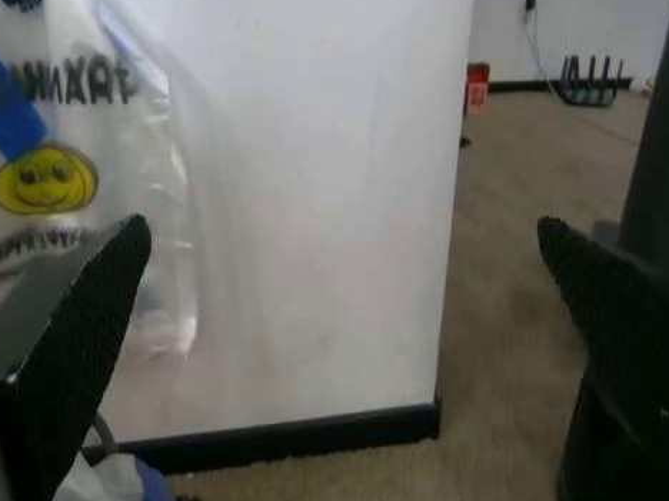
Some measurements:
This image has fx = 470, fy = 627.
[request] Compare the depth of point 405,256 and point 521,133; which is closer to the camera?
[reply] point 405,256
[request] I'd like the distance from the camera to point 616,34.
[reply] about 2699 mm
[request] between point 372,92 and point 535,29 which is further from camera
[reply] point 535,29
[request] Does point 420,126 appear deeper in the image than point 135,266? (Y/N)
[reply] Y
